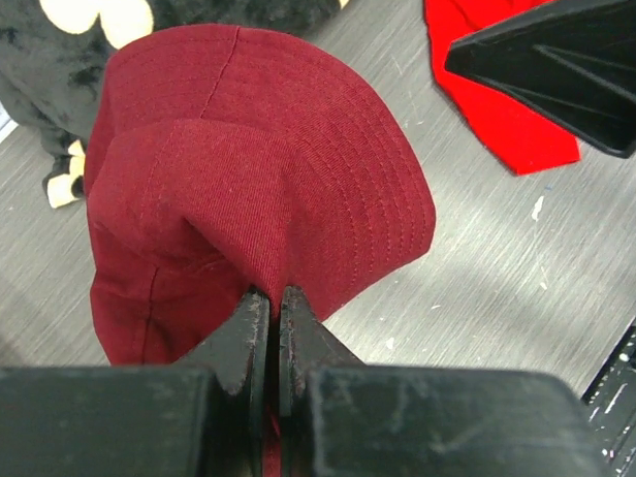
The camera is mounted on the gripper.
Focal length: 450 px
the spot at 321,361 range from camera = 8.1 cm
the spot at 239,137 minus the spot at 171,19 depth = -22.0 cm
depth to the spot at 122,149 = 15.0 cm
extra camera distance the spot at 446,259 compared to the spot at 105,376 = 49.1 cm
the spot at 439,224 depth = 53.2 cm
